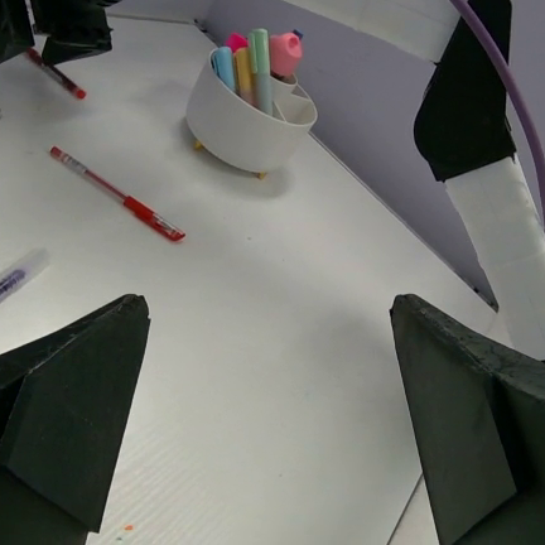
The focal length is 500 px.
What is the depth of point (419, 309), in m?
0.124
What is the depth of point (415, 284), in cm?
66.0
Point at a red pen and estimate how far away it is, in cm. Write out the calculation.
Pixel: (141, 211)
Edges: (52, 149), (180, 239)
Size in the image = sqrt((180 - 52)**2 + (239 - 149)**2) = 156 px
Actual size ~ 14.7 cm
Depth = focal length * actual size / size in the image = 500 * 14.7 / 156 = 47.1 cm
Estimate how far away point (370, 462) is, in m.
0.414
